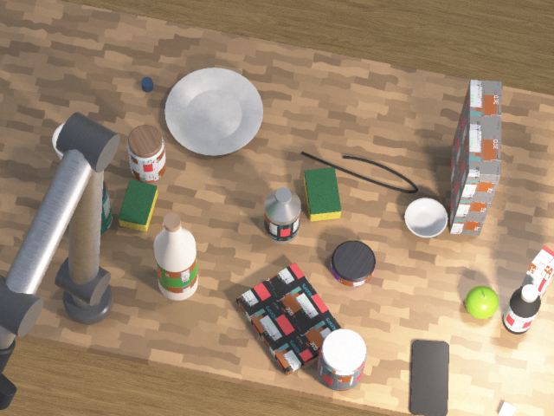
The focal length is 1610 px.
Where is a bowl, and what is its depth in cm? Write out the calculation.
Pixel: (426, 217)
Edge pixels: (405, 217), (447, 217)
Size in pixels = 447 − 405 = 42 px
Real size ≈ 8.1 cm
Distance from the camera = focal length × real size / size in pixels = 1610 × 8.1 / 42 = 310.5 cm
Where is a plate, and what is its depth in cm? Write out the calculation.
Pixel: (214, 111)
Edge pixels: (164, 111), (262, 111)
Size in pixels = 262 − 164 = 98 px
Real size ≈ 19.6 cm
Distance from the camera = focal length × real size / size in pixels = 1610 × 19.6 / 98 = 322.0 cm
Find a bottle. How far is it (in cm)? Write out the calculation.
Pixel: (282, 216)
Edge pixels: (264, 214), (300, 217)
Size in pixels = √((300 − 264)² + (217 − 214)²) = 36 px
Real size ≈ 6.9 cm
Distance from the camera = focal length × real size / size in pixels = 1610 × 6.9 / 36 = 308.6 cm
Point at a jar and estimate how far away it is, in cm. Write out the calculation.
Pixel: (146, 153)
Edge pixels: (129, 155), (164, 151)
Size in pixels = √((164 − 129)² + (155 − 151)²) = 35 px
Real size ≈ 6.8 cm
Distance from the camera = focal length × real size / size in pixels = 1610 × 6.8 / 35 = 312.8 cm
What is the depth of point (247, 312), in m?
3.046
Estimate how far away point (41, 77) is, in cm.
325.9
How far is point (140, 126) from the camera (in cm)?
308.2
